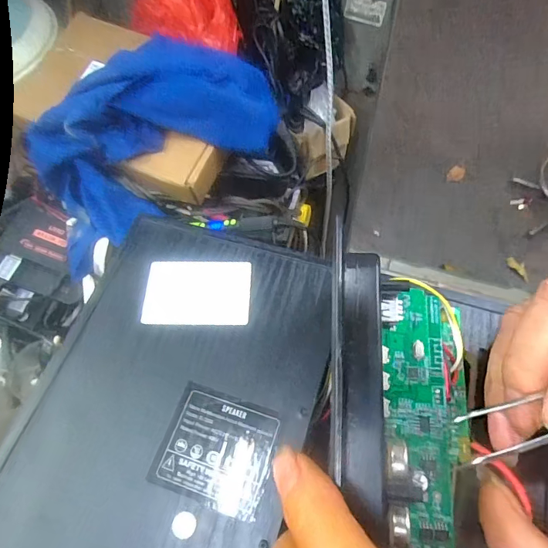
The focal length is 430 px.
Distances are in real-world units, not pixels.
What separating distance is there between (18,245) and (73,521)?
16.51 inches

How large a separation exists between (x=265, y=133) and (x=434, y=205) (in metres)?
1.871

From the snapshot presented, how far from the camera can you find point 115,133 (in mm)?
484

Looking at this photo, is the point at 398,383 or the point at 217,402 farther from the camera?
the point at 217,402

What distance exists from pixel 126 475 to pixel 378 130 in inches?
87.29

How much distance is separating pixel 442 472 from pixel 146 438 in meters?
0.135

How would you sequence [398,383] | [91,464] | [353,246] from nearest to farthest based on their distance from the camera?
[398,383]
[91,464]
[353,246]

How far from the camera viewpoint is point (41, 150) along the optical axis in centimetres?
47.7

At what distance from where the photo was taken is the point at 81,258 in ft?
1.669

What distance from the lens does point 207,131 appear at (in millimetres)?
494

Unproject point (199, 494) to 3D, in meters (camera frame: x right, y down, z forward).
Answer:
(-0.034, 0.101, 0.199)

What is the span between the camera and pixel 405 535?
14.8 cm

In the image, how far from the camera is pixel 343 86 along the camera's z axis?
0.688 meters

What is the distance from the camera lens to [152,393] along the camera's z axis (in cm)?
22.3

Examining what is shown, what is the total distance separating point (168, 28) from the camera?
58.8 centimetres

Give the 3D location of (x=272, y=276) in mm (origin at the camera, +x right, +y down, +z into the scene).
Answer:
(-1, 2, 253)

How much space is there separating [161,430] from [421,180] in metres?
2.262

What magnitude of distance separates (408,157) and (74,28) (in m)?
1.986

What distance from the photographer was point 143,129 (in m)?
0.486

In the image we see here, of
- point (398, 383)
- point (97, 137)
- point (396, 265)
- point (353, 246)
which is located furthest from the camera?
point (353, 246)

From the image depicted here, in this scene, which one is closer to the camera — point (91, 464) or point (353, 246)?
point (91, 464)

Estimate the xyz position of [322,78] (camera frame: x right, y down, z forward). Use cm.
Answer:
(6.7, -27.4, 60.8)
